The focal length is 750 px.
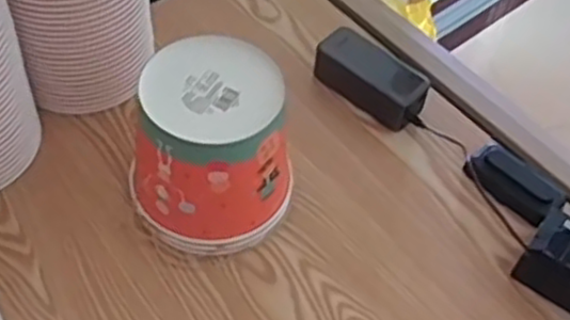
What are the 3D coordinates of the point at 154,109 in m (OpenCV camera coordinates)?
(-0.111, -0.043, 0.639)

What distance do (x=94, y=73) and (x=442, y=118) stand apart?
0.404m

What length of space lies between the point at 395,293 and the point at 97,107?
1.250 ft

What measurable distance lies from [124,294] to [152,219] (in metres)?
0.077

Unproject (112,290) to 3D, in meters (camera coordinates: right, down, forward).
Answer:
(-0.163, 0.124, 0.705)

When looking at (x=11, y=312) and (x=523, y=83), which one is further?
(x=523, y=83)

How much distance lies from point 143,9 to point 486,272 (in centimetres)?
45.8

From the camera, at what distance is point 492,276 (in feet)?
2.470

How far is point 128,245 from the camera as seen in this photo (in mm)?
732

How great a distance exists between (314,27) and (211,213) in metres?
0.345

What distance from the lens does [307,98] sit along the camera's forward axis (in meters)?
0.865

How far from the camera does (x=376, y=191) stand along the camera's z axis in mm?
805

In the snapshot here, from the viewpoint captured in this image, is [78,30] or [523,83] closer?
[78,30]

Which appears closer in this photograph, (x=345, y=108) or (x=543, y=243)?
(x=543, y=243)

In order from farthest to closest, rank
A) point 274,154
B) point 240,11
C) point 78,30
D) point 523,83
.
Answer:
1. point 523,83
2. point 240,11
3. point 78,30
4. point 274,154

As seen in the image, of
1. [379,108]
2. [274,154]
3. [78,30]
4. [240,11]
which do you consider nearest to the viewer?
[274,154]

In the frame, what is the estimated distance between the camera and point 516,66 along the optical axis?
7.075 ft

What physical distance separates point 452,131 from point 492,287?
207 mm

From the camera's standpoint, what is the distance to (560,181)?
83.9 centimetres

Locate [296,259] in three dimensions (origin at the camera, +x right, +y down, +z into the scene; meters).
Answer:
(0.011, 0.099, 0.741)

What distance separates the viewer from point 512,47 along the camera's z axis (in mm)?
2146

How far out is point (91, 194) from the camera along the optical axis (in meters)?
0.771

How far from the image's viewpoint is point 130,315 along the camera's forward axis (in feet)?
2.273
